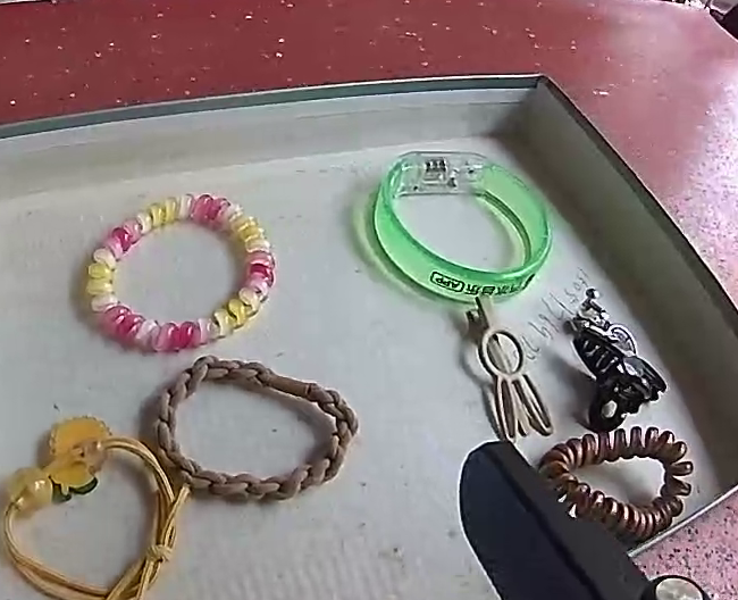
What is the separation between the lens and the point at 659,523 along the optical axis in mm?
204

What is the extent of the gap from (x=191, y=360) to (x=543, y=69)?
0.942ft

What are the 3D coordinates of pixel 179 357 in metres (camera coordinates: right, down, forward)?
(-0.058, 0.018, 0.213)

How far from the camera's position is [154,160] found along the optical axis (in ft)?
0.836

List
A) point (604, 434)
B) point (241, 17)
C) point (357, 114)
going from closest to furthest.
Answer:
point (604, 434) < point (357, 114) < point (241, 17)

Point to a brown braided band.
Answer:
[252,430]

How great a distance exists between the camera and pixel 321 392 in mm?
213

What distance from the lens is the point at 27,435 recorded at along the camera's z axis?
18.4 centimetres

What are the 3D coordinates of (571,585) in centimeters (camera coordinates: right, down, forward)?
(2.8, 3.6, 8.3)

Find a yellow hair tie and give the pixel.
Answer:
(90, 518)

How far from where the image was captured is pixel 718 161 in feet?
1.241

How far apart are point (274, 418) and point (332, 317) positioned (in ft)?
0.146

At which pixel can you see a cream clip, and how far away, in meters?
(510,382), 0.235 meters

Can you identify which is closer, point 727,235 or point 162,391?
point 162,391

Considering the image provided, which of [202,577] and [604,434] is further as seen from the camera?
[604,434]

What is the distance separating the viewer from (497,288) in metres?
0.254

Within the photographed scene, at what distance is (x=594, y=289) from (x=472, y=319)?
6.4cm

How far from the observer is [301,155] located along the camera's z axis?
0.934ft

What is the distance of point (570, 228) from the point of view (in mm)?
298

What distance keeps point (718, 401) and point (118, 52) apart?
31.7 centimetres
